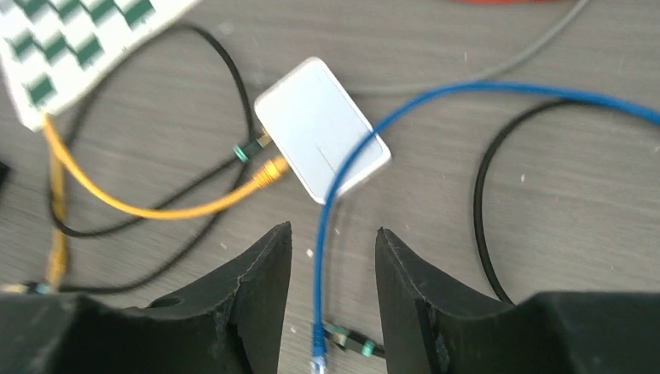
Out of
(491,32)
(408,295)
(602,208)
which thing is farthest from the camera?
(491,32)

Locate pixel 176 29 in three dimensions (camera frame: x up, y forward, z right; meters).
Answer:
(0.165, 0.388, -0.161)

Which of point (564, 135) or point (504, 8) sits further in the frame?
point (504, 8)

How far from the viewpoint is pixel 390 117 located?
300 mm

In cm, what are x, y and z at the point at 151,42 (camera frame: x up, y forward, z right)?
(15.4, 39.6, -19.0)

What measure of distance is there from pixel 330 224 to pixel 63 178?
0.986ft

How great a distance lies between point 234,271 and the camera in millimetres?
96

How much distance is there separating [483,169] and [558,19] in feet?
0.437

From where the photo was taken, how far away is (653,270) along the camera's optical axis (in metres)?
0.235

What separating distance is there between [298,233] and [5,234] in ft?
1.114

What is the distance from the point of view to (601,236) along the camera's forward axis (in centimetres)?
24.7

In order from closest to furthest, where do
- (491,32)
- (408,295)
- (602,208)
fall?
(408,295), (602,208), (491,32)

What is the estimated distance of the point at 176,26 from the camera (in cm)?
38.7

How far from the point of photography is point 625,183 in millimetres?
249

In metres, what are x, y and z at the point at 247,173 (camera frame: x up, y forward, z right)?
(0.012, 0.333, -0.074)

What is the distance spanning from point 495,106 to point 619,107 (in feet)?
0.269

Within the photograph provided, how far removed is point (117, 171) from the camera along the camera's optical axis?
0.376 m

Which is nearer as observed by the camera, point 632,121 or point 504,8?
point 632,121

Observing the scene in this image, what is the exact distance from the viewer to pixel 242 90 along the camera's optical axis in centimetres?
33.4

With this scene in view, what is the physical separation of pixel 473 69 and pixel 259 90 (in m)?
0.188

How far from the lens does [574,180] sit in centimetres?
25.8

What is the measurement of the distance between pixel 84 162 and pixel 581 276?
0.461 m

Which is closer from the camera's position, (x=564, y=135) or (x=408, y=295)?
(x=408, y=295)
